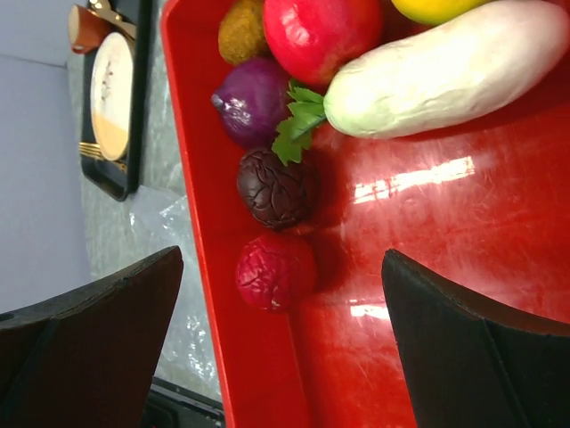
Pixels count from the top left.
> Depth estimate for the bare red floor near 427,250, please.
approx. 9.2 in
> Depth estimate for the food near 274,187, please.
approx. 10.2 in
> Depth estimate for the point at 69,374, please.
approx. 3.0 in
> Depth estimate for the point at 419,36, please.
approx. 7.4 in
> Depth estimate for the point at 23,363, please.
approx. 2.5 in
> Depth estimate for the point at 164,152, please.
approx. 19.7 in
